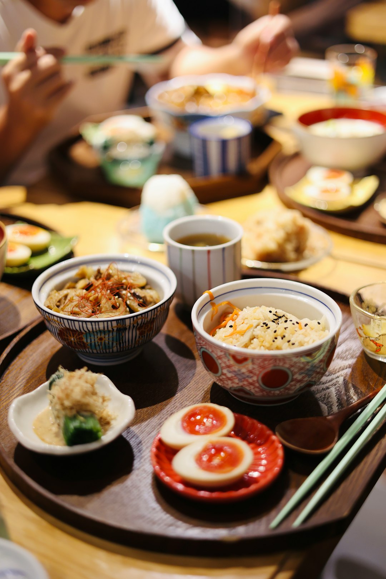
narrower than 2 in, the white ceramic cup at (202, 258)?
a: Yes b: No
b
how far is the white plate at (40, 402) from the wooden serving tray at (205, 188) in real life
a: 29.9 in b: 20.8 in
b
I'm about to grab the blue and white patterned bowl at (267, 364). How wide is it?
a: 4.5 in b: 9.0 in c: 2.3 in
a
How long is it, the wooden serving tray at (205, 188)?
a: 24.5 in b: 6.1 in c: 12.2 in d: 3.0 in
c
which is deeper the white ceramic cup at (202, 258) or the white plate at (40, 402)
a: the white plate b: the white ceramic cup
b
